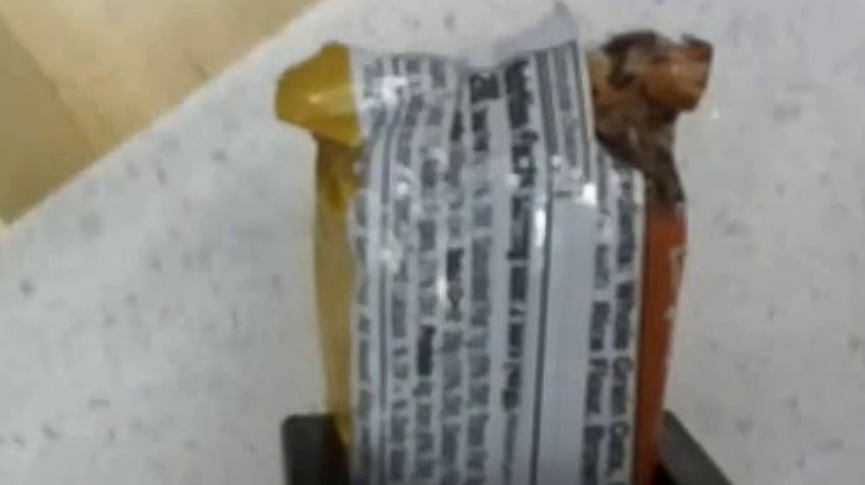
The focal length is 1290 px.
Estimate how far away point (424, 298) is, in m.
0.143
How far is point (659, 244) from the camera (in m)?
0.140
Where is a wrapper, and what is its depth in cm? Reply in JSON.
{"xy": [498, 193], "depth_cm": 13.8}
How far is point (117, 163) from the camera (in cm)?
21.7
